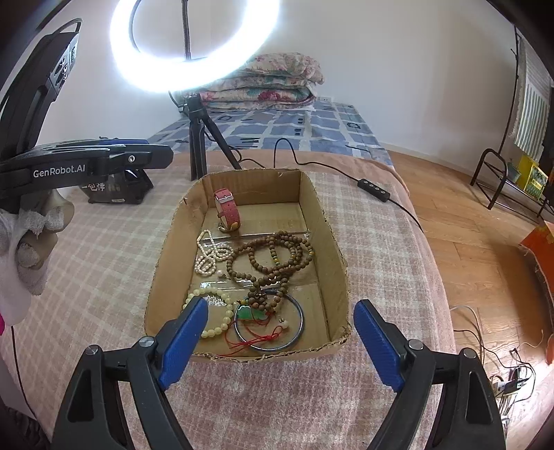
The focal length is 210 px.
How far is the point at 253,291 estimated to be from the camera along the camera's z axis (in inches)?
8.61

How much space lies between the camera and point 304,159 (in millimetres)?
472

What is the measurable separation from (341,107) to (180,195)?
115.5cm

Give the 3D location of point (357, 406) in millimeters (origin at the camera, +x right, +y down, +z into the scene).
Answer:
(76, 158, 147)

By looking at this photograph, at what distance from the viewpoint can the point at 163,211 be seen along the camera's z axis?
349mm

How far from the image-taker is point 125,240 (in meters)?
0.30

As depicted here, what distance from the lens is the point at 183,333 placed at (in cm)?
7.8

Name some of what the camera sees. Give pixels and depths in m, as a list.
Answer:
- watch (227, 211): 0.258 m
- box (332, 242): 0.211 m
- brown beads (273, 258): 0.253 m

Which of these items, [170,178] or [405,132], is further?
[405,132]

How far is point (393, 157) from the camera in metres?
1.32

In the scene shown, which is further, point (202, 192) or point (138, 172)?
point (138, 172)

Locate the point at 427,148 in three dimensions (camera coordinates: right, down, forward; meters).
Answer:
(1.197, -0.741, 1.289)

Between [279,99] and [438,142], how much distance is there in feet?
4.32

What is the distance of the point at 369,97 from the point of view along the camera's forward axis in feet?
3.81

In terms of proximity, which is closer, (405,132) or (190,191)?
(190,191)

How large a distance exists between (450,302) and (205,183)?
2.644 ft

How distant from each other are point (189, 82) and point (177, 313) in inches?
12.34

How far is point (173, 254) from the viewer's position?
0.720 feet
